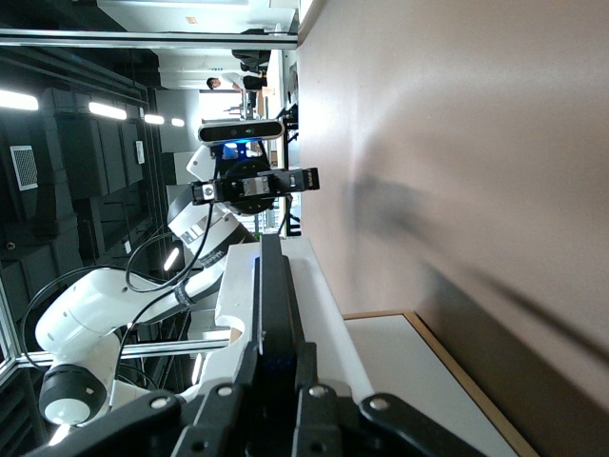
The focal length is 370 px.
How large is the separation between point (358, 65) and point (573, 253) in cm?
49.8

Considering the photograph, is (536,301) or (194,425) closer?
(194,425)

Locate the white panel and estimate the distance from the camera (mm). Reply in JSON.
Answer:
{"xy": [319, 305], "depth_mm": 218}

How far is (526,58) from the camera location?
22.8 centimetres

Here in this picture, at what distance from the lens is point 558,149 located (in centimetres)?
21.1

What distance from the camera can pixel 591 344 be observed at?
19.6 centimetres

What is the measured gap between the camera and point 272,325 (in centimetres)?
15.5

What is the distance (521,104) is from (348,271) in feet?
1.807

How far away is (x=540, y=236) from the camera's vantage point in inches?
9.17

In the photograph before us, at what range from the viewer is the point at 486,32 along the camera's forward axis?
10.44 inches

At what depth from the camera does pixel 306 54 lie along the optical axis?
1.150 m

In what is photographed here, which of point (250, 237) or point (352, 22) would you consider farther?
point (352, 22)

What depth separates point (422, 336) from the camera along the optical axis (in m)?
0.390

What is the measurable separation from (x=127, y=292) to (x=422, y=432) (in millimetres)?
541

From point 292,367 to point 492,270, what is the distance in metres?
0.211

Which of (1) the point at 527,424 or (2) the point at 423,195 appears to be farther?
(2) the point at 423,195

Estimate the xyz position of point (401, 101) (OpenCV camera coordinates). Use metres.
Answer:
(0.114, -0.156, 0.444)

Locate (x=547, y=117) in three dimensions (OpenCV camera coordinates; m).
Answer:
(0.143, -0.067, 0.217)

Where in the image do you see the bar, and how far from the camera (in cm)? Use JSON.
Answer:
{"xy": [276, 315], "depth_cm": 16.2}
